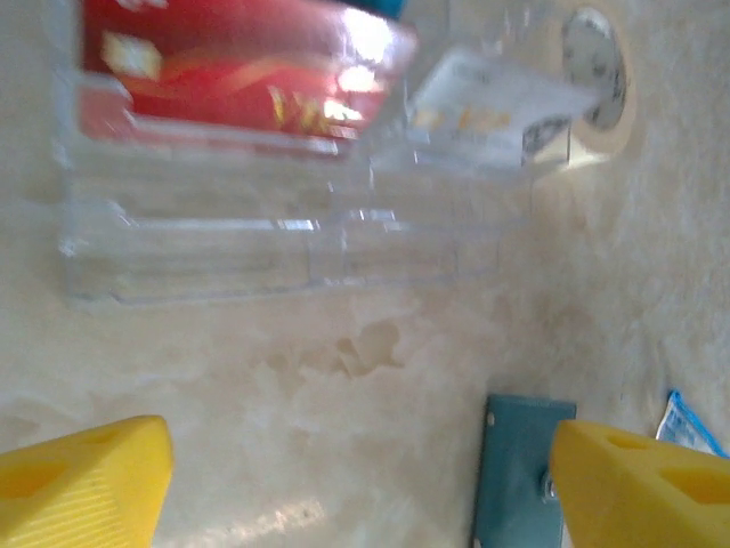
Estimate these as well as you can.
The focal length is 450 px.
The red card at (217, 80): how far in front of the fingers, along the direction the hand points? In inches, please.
About 2.4in along the axis.
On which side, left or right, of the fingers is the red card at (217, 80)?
Looks like left.
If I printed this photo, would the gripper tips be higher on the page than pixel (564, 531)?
Yes.
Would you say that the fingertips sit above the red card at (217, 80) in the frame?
No.
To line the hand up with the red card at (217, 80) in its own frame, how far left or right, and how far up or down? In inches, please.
The gripper should go 1.5in to the left and 2.6in up.
